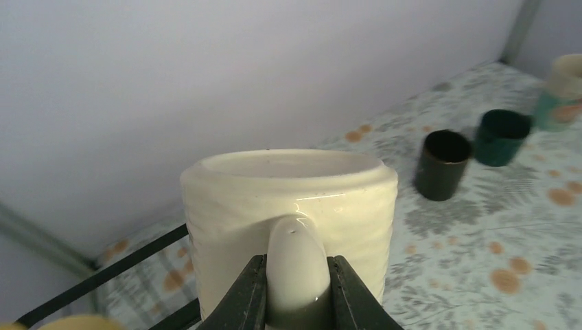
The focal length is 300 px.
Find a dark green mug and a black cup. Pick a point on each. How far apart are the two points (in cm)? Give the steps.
Dark green mug: pixel (504, 130), depth ≈ 61.0 cm
Black cup: pixel (447, 149), depth ≈ 56.0 cm
Gap across the image ≈ 15.1 cm
Depth gap = 61.0 - 56.0 = 5.0 cm
Straight-line distance = √(gap across the image² + depth gap²) = √(15.1² + 5.0²) = 15.9 cm
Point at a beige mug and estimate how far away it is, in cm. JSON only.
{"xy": [294, 204], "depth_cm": 10.4}
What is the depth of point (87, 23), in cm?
37.1
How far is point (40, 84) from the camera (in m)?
0.39
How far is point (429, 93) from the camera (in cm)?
78.7
